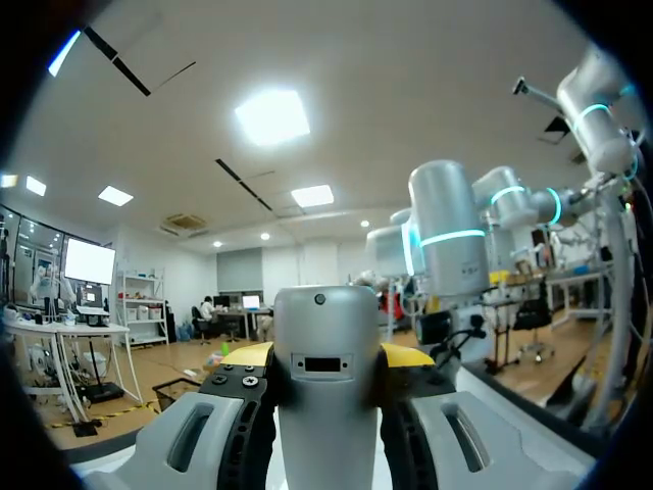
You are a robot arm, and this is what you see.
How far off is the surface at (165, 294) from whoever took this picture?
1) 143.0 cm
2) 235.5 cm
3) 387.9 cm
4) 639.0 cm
3)
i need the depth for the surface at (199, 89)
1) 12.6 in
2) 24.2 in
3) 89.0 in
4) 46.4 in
4)
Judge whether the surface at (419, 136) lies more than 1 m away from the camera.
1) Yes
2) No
1)
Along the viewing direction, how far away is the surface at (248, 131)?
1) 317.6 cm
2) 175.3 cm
2)
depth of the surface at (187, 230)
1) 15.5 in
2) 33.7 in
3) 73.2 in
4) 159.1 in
4)
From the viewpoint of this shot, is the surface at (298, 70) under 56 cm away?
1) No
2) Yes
1)
